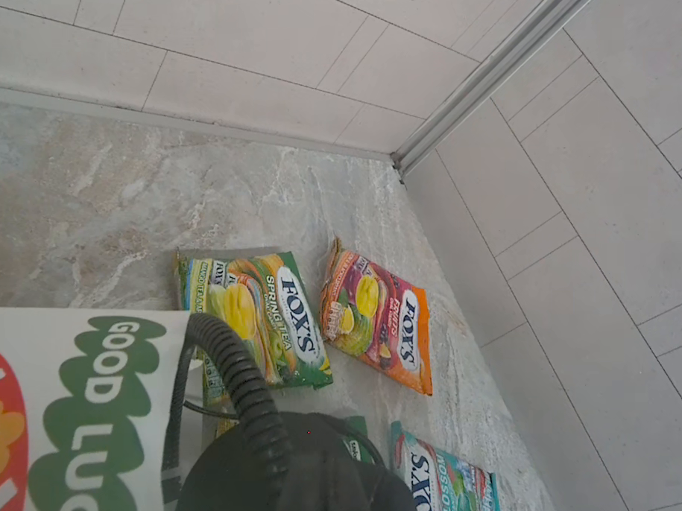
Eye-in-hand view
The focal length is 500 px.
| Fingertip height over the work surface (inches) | 12.7 |
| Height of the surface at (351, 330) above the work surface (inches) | 1.1 |
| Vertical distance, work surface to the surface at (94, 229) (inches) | 0.0 |
